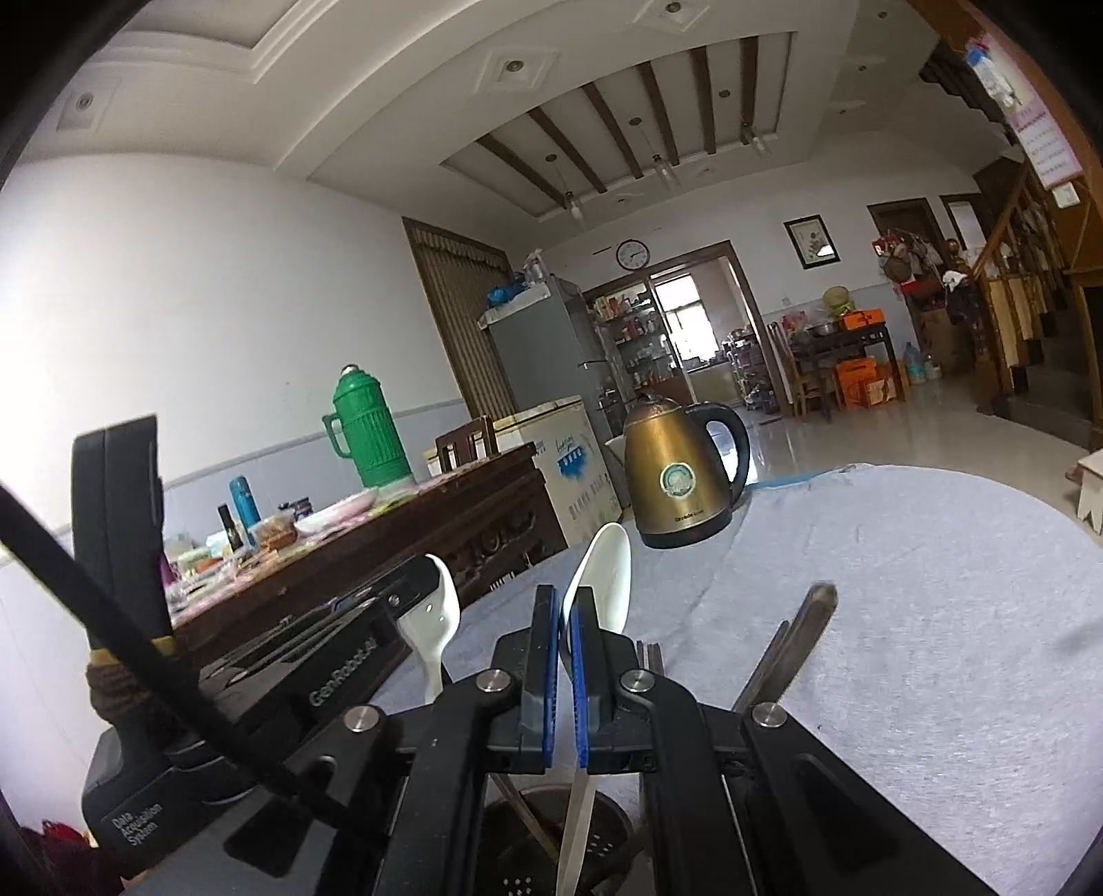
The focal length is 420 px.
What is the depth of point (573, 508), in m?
2.153
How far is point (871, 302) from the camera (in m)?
3.338
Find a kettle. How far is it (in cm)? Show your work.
Pixel: (683, 495)
Edges: (687, 407), (687, 544)
Size in pixels = 544 - 407 = 137 px
Real size ≈ 20.6 cm
Distance from the camera = focal length · real size / size in pixels = 420 · 20.6 / 137 = 63.2 cm
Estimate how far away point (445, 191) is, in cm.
250.3
